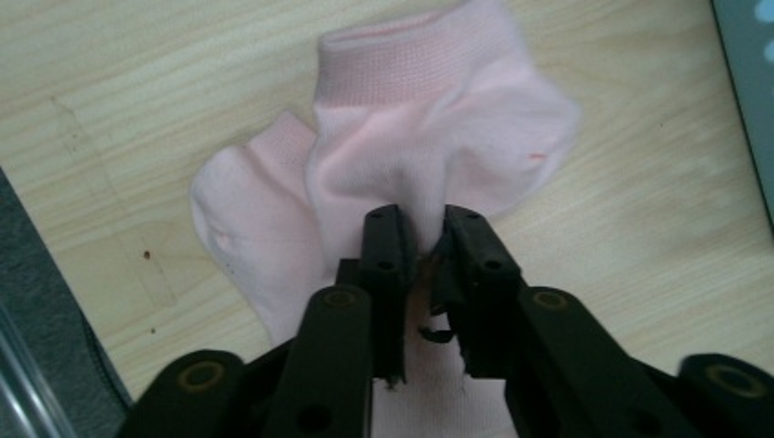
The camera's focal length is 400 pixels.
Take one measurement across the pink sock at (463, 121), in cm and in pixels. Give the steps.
True span ≈ 9.8 cm
Opposite edges: (312, 157), (564, 98)
Span in pixels = √((564 − 312)² + (157 − 98)²) = 259 px
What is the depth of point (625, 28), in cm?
15.8
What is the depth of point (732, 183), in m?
0.169
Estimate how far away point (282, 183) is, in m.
0.148
